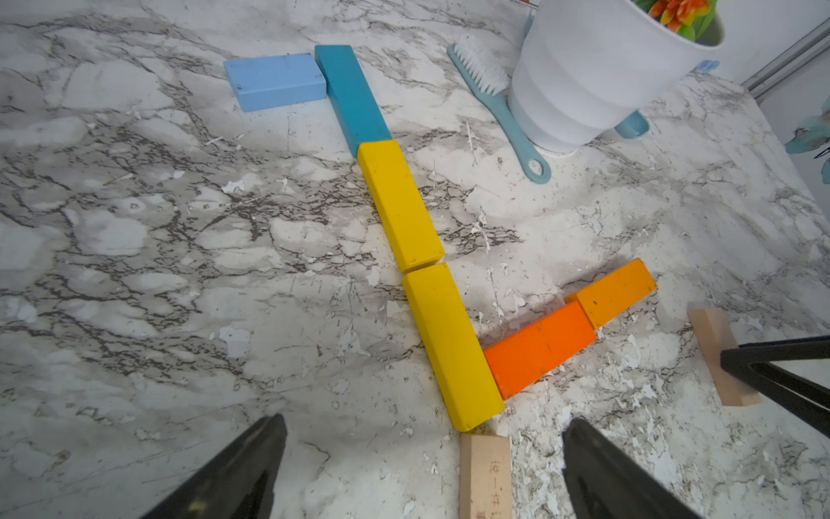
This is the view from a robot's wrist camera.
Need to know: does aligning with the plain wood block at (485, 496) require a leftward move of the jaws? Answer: no
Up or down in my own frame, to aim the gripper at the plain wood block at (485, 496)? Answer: down
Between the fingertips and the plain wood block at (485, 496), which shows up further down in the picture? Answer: the plain wood block at (485, 496)
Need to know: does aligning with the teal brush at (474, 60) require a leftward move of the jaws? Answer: no
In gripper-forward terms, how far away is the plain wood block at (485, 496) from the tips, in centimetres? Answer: 2.2 centimetres
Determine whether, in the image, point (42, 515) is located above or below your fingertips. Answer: below
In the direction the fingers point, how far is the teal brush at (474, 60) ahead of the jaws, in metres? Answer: 0.270 metres
